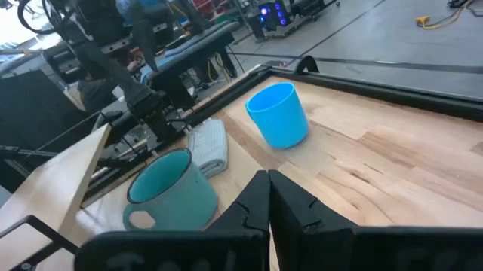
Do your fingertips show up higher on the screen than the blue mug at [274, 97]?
no
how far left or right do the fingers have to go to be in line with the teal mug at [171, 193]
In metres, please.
0.105 to the left
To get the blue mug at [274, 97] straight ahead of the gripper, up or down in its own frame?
down
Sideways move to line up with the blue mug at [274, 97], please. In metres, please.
0.047 to the right
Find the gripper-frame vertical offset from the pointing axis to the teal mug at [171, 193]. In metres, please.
0.128 down
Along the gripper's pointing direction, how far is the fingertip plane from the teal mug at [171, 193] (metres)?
0.182
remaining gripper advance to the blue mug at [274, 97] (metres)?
0.350
